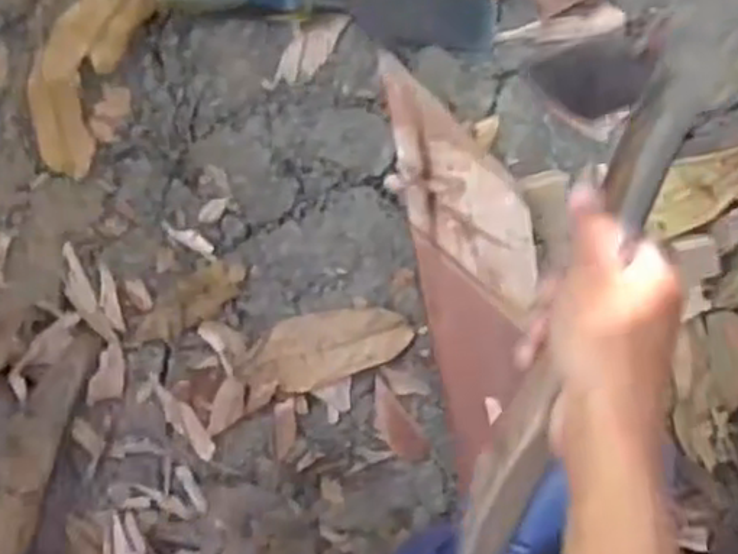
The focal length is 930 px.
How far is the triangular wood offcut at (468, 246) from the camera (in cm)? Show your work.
Endpoints: (380, 53), (468, 482)
True span ≈ 32.4 cm
Apparent span = √((468 − 380)² + (482 − 53)²) = 438 px
Depth = focal length × true span / apparent span = 930 × 32.4 / 438 = 68.8 cm
